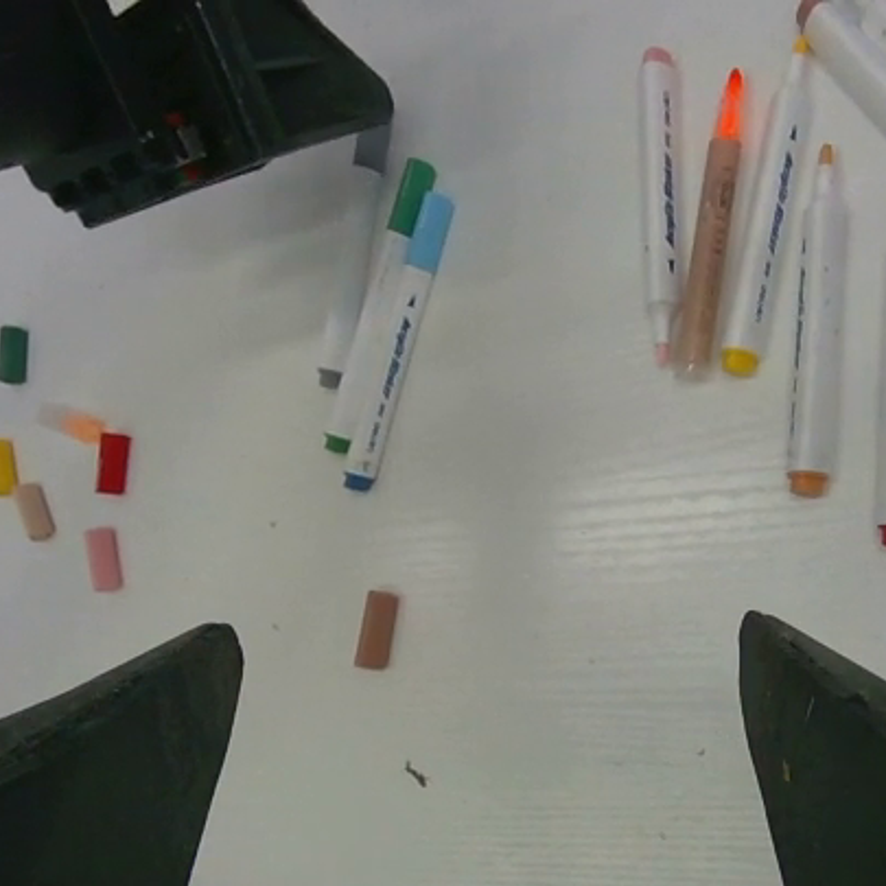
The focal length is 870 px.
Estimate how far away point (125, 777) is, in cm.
10.6
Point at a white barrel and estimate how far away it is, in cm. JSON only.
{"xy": [854, 60], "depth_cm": 26.8}
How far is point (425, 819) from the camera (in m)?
0.336
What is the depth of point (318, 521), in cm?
36.9
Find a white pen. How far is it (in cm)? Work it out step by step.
Pixel: (814, 414)
Edges: (810, 497), (828, 146)
Span in the image = √((828 − 810)² + (497 − 146)²) = 351 px
True span ≈ 11.3 cm
Distance = focal length × true span ÷ span in the image = 870 × 11.3 ÷ 351 = 28.0 cm
